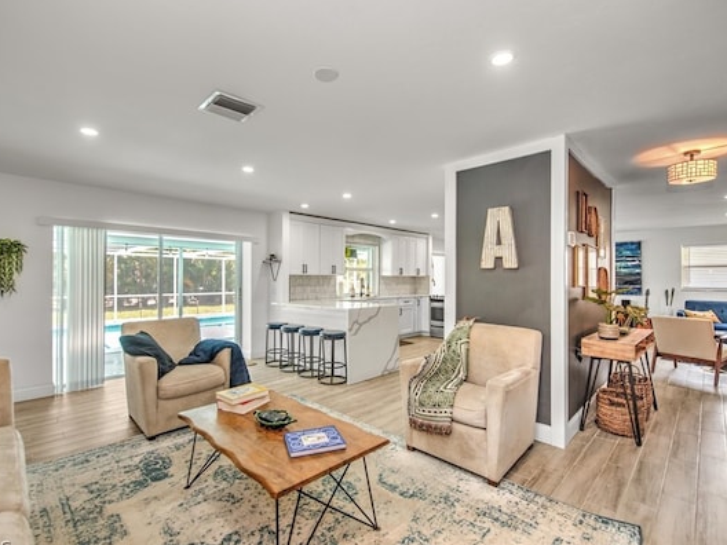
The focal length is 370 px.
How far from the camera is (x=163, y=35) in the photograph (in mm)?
1717

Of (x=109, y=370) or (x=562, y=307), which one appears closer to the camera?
(x=562, y=307)

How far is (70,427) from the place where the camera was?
3371mm

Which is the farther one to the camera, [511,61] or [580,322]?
[580,322]

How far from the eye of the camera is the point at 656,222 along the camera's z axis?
756cm

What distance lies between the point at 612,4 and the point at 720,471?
316 cm

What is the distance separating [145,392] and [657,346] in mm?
6347

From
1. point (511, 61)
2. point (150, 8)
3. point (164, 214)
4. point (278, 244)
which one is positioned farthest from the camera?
point (278, 244)

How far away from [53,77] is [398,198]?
13.2 ft

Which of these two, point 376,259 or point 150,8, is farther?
point 376,259

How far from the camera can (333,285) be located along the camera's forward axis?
7461 millimetres

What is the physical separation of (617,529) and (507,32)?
261 cm

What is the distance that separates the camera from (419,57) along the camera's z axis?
1920mm

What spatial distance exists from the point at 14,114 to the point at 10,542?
2.71 m

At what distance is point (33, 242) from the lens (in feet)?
13.7

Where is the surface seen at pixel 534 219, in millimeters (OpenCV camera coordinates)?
(1451, -452, 3210)

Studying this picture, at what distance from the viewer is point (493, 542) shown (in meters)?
1.97

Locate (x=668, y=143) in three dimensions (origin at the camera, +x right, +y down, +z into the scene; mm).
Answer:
(2556, -1083, 3195)

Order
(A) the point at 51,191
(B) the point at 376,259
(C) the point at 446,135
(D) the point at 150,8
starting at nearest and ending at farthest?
1. (D) the point at 150,8
2. (C) the point at 446,135
3. (A) the point at 51,191
4. (B) the point at 376,259

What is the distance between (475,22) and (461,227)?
7.22 feet

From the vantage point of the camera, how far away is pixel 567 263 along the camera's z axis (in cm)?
310

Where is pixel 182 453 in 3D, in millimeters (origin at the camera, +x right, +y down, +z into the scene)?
(-1379, 1375, 2838)

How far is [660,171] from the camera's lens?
13.2 feet
